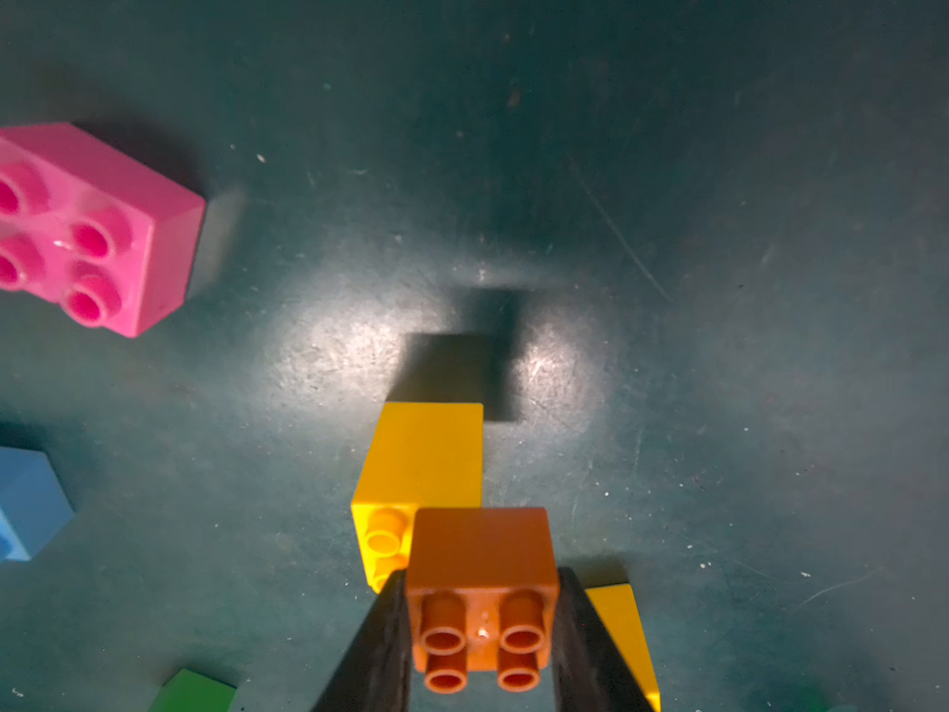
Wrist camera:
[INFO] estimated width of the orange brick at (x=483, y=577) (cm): 3.0
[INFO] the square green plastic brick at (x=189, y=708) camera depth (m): 0.217
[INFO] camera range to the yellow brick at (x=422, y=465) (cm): 11.0
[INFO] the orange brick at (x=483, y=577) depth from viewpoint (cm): 8.4
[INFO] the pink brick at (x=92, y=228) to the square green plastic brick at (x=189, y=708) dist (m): 0.244
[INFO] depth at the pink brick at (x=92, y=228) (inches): 3.5
